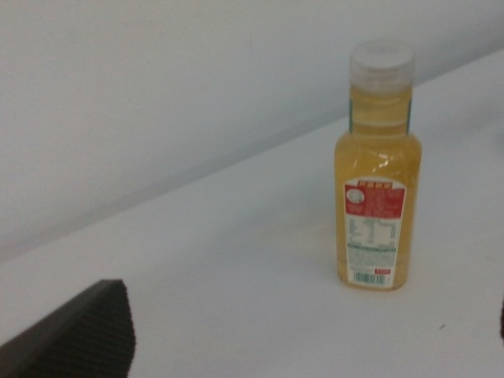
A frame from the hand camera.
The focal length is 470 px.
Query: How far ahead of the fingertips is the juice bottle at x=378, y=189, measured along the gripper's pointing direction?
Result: 20.1 cm
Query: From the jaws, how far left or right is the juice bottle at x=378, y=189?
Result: 5.2 cm right
